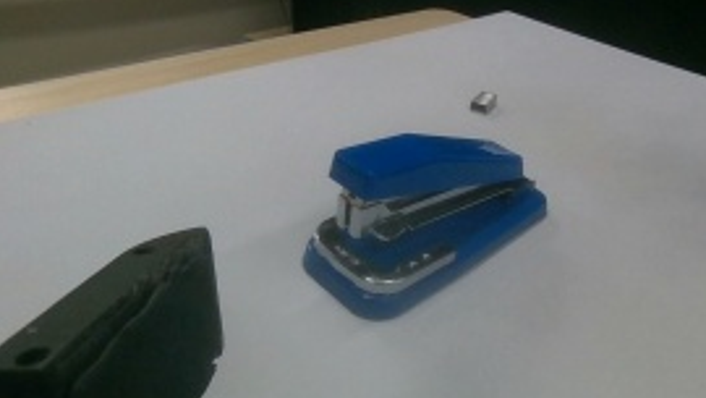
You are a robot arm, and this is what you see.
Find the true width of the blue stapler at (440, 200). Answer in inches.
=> About 2.8 inches across.
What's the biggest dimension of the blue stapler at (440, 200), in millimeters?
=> That's around 110 millimeters.
